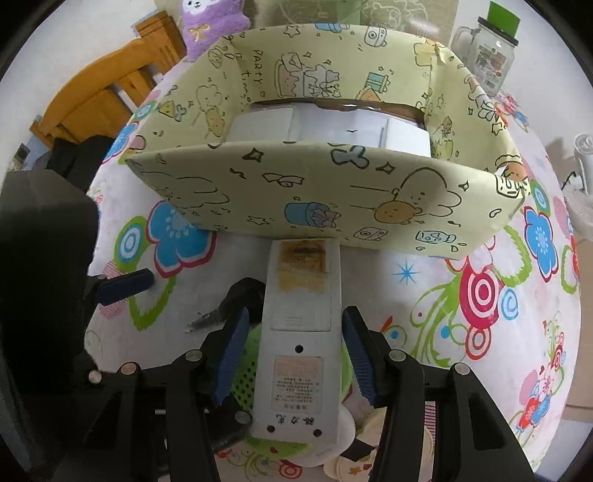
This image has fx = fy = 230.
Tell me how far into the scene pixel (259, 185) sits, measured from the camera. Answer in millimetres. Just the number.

92

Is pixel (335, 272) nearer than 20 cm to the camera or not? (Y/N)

Y.

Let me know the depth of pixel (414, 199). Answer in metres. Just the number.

0.079

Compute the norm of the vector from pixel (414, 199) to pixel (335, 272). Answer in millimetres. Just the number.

63

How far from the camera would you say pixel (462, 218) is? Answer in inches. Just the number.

3.2

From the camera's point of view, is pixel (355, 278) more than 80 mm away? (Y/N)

Y.

